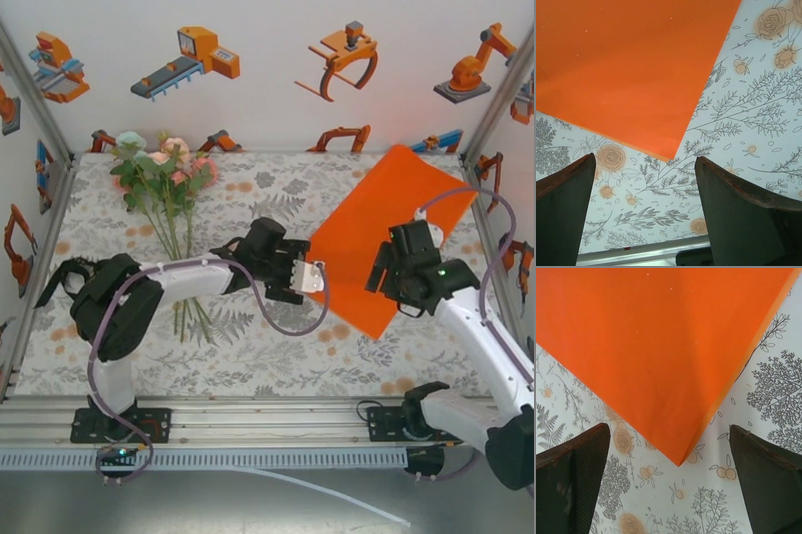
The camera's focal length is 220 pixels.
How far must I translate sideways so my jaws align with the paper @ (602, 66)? 5.2 cm to the left
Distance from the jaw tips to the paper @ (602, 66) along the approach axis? 14.6 cm
